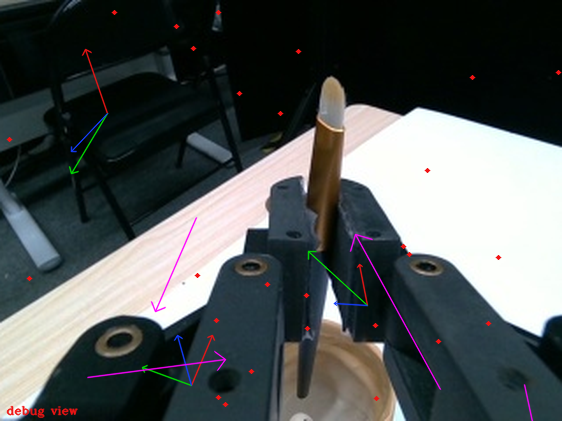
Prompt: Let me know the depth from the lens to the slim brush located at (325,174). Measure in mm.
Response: 95 mm

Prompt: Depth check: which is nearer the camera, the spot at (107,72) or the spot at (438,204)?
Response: the spot at (438,204)

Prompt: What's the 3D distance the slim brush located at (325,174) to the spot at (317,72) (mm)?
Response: 1291 mm

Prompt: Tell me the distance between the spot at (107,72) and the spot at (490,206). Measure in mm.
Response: 1453 mm

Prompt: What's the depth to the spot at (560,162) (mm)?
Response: 406 mm

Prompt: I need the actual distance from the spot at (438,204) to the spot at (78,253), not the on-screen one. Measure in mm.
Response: 1245 mm

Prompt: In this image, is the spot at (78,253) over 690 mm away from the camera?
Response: yep

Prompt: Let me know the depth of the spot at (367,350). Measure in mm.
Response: 182 mm

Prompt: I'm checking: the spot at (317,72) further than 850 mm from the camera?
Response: yep

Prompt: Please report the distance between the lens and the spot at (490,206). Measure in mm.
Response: 361 mm

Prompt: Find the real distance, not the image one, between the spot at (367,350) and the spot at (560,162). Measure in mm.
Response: 367 mm

